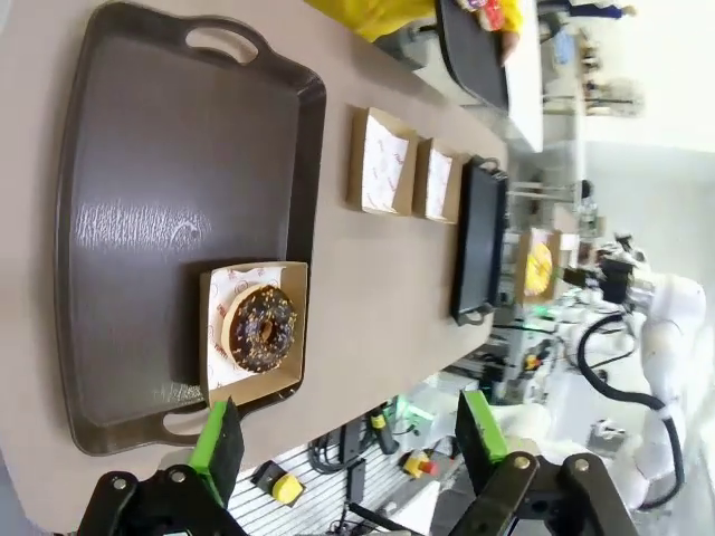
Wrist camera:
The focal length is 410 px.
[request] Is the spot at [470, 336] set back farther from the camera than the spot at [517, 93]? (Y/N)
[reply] N
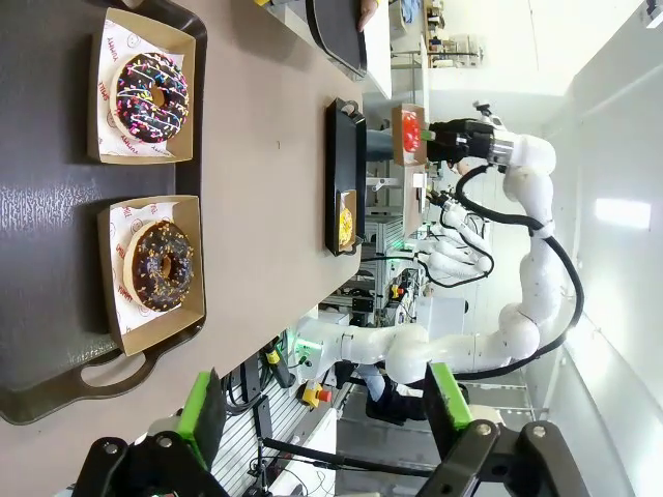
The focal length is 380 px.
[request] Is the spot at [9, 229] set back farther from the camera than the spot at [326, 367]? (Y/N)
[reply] N
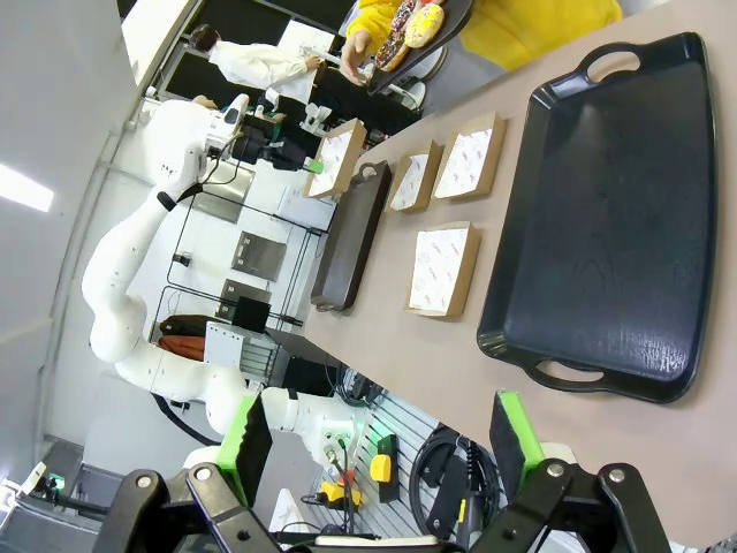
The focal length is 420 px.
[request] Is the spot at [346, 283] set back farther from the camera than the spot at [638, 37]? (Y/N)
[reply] Y
